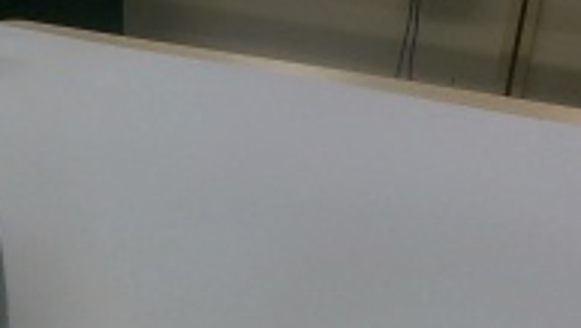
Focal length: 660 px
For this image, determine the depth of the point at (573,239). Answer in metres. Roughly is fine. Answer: 0.30
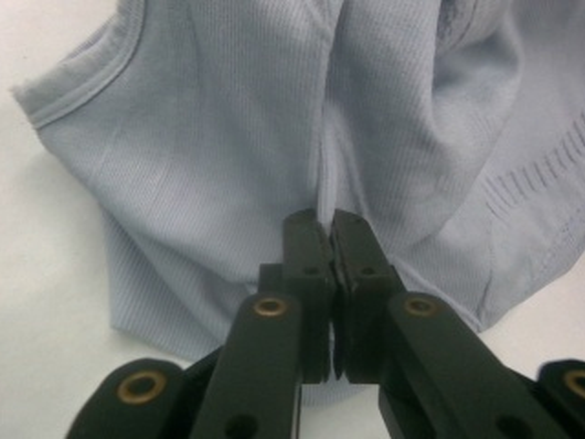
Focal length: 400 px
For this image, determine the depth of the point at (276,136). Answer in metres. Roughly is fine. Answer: 0.10
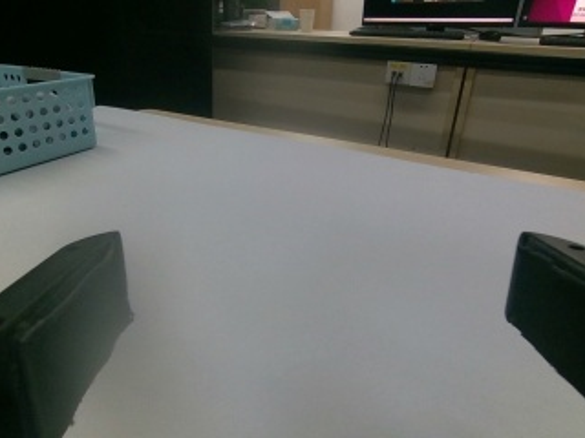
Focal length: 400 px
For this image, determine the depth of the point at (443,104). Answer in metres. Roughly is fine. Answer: 1.41
